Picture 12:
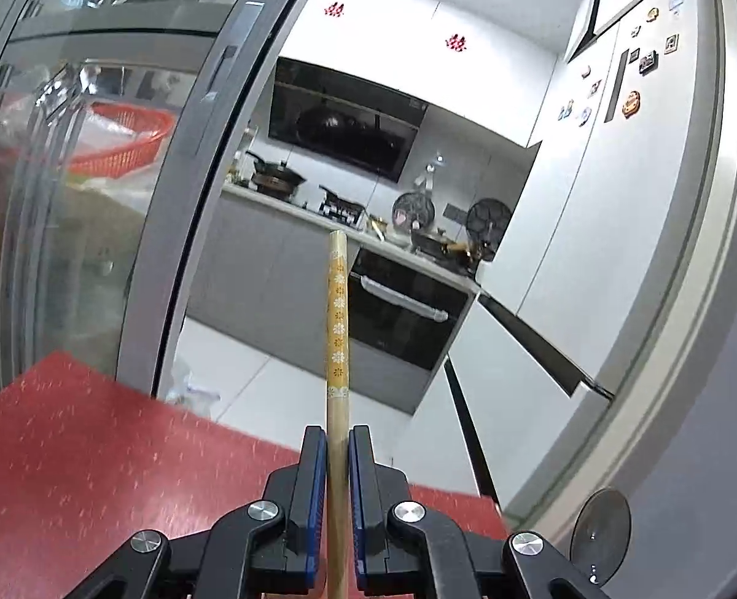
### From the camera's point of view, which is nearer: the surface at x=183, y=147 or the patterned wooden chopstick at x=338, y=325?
the patterned wooden chopstick at x=338, y=325

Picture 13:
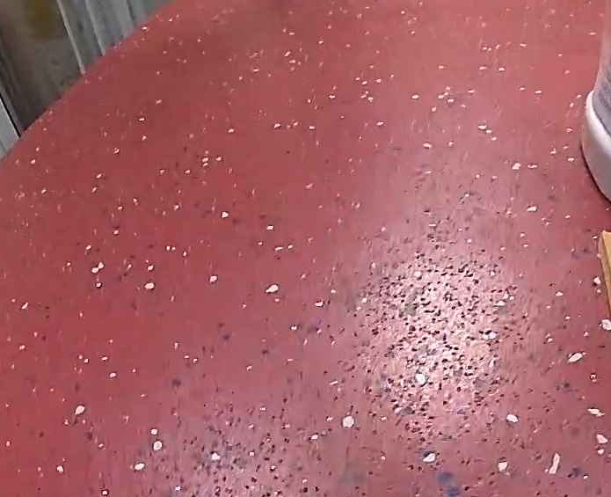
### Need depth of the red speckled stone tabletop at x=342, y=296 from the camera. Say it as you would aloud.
eighteen centimetres

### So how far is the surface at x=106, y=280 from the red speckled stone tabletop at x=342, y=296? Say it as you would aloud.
ten centimetres

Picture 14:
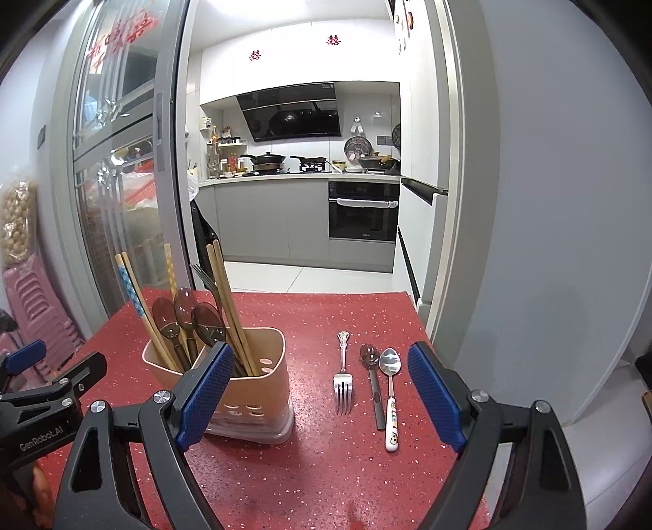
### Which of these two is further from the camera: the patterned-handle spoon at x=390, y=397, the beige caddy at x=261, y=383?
the patterned-handle spoon

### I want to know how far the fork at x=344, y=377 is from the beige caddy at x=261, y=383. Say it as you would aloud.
sixteen centimetres

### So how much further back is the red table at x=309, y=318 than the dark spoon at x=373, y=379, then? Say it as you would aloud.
seventeen centimetres

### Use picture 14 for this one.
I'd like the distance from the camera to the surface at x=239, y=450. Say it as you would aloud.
twenty-four centimetres

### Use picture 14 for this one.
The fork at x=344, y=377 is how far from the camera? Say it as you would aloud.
thirty-three centimetres

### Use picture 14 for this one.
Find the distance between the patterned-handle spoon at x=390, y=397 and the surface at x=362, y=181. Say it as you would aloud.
one hundred sixty-eight centimetres

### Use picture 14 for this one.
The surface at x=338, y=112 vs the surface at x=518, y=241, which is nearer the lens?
the surface at x=518, y=241

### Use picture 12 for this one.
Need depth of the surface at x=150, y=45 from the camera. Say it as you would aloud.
thirty-seven centimetres

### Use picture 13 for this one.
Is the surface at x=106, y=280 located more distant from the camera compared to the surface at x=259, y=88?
no

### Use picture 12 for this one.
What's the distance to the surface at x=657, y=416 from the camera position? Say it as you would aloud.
thirty-six centimetres

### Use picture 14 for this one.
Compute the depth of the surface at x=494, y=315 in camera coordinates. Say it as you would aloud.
forty-one centimetres

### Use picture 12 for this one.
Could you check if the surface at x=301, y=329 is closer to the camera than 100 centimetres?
no

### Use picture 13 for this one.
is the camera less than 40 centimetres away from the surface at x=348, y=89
yes

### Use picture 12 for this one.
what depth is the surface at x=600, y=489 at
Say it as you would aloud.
thirty-eight centimetres

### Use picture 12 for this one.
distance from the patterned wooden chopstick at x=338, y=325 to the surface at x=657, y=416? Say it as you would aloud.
forty-five centimetres

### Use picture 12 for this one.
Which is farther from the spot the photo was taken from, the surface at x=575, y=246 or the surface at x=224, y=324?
the surface at x=224, y=324

